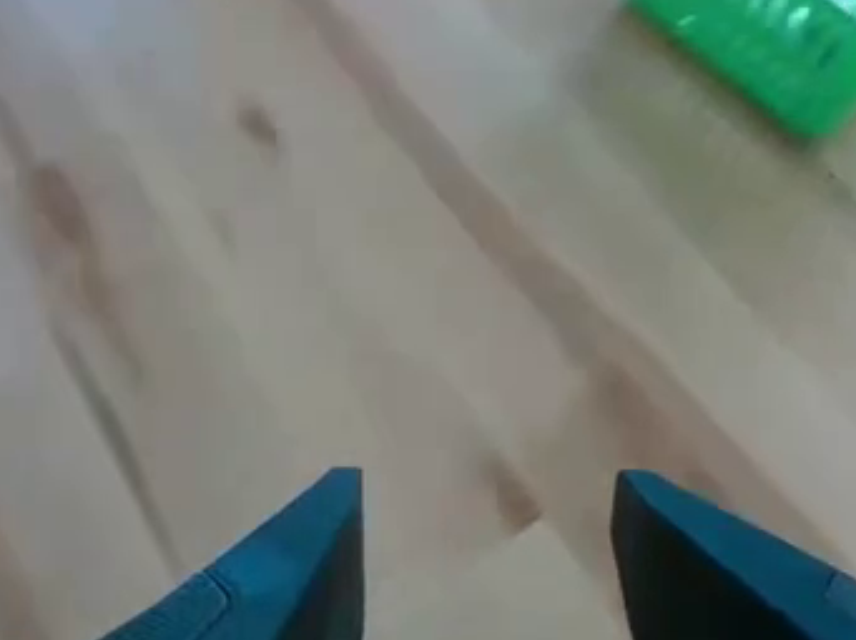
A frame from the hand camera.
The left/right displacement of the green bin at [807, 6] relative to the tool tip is 4 inches to the right.
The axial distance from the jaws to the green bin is 6 inches.
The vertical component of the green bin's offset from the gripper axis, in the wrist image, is 3 inches up.
